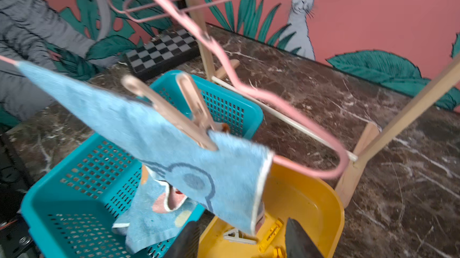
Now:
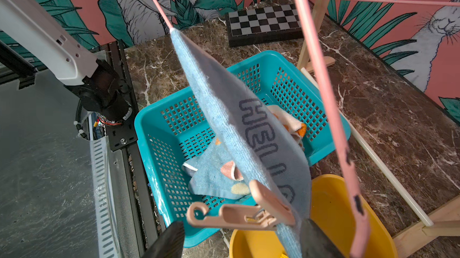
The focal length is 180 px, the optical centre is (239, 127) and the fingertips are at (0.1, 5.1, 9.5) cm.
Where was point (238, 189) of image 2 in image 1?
[182, 220]
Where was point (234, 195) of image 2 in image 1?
[180, 228]
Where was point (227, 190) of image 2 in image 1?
[173, 227]
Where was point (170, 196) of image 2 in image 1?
out of view
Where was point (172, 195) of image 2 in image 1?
out of view
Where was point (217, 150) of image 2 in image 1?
[144, 190]
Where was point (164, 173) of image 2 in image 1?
[91, 247]
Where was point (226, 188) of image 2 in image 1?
[171, 226]
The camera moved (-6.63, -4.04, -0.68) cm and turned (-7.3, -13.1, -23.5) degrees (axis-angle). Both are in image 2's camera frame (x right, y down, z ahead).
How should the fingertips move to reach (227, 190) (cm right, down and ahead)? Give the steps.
Match in image 1: (173, 227)
Lens distortion: small
With the camera's turn undone = (173, 227) rotated by (7.3, 13.1, 23.5) degrees = (192, 171)
Parallax in x = 192 - 227 = -35 px
Pixels from centre = 192 - 239 = -47 px
Depth = (focal length · move right - pixels from centre · move ahead) / parallax = (180 · (-6.63) - (-47) · (-0.68)) / (-35) = (-1193.4 - 31.96) / (-35) = -1225.36 / (-35) = 35.0 cm
Right of the camera ≈ -2.2 cm
Down from the camera ≈ 11.5 cm
Offset = (right, down, depth) - fingertips = (-2.2, 11.5, 35.0) - (0.1, 5.1, 9.5) = (-2.3, 6.4, 25.5) cm
Between the fingers? no
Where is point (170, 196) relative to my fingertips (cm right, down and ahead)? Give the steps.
Match in image 1: out of view, so can't triangulate
Depth ≈ 30.0 cm
Right of the camera ≈ -11.4 cm
Down from the camera ≈ 10.8 cm
Offset = (right, down, depth) - fingertips = (-11.4, 10.8, 30.0) - (0.1, 5.1, 9.5) = (-11.5, 5.7, 20.5) cm
Between the fingers? no
